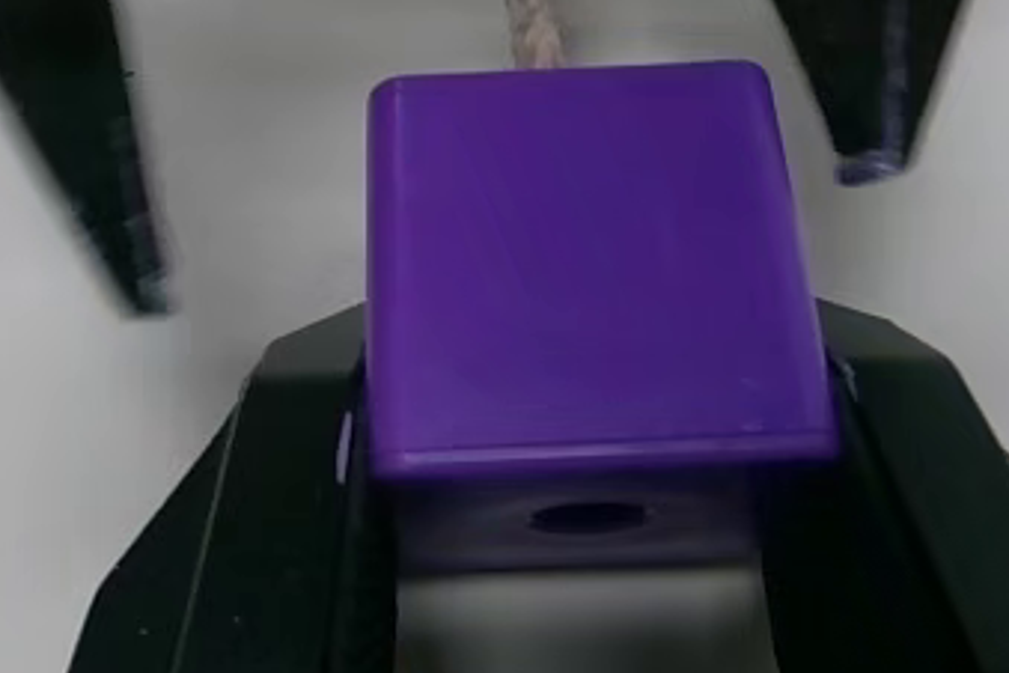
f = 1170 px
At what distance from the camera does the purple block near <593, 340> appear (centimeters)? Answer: It's about 7.1 cm away.
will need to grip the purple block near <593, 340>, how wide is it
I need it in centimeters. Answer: 2.7 cm wide.
